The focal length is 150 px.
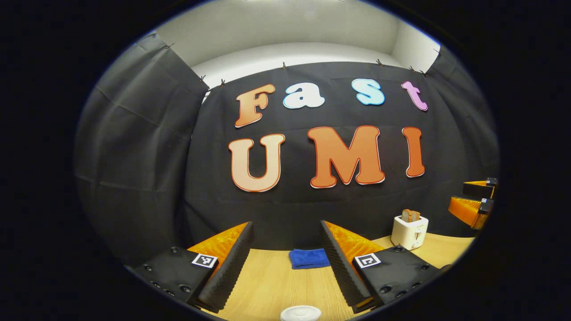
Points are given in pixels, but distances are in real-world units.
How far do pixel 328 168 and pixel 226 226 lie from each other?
656mm

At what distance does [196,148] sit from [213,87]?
0.788m

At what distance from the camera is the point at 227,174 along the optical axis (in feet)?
2.461

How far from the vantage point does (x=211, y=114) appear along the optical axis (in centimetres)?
88.6

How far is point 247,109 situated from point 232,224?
802mm

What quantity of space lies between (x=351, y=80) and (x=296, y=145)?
0.652 m

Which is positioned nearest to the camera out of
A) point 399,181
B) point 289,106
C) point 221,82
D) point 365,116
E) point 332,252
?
point 332,252

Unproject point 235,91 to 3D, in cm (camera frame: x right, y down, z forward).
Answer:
(-38.5, -62.4, 93.1)

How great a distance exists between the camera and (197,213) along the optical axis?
2.333 feet

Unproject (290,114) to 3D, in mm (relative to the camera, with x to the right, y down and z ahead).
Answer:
(26, -304, 759)

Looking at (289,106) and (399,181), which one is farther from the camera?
(289,106)

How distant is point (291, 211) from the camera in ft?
2.125

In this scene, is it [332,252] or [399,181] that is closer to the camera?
[332,252]

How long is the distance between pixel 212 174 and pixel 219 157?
121mm

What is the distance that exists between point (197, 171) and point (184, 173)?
0.328 feet

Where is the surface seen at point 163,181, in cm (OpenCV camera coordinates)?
(-65.4, 11.6, 55.2)

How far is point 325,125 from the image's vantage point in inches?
27.06

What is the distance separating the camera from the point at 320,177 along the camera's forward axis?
63.3 centimetres

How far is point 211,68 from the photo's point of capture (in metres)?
1.093

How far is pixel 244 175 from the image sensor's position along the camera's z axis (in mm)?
731

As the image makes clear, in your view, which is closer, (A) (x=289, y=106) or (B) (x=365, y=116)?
(B) (x=365, y=116)

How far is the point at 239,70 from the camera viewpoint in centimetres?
109.5

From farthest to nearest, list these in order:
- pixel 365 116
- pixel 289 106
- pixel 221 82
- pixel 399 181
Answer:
pixel 221 82 > pixel 289 106 > pixel 365 116 > pixel 399 181
